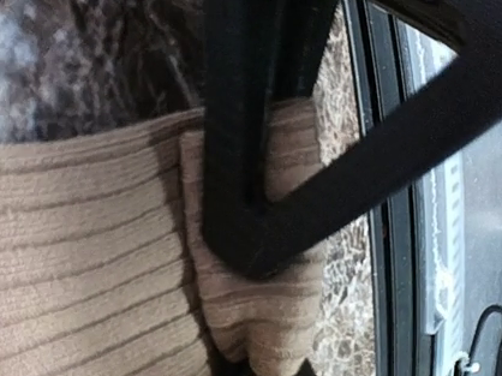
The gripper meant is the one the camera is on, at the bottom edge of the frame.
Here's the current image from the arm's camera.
Determine the lateral and vertical displacement of the end effector required to align it with the ribbed fabric at (48, 322) in the gripper's frame. A rough figure will do. Say it as you would aloud.
Answer: Left four centimetres / up four centimetres.
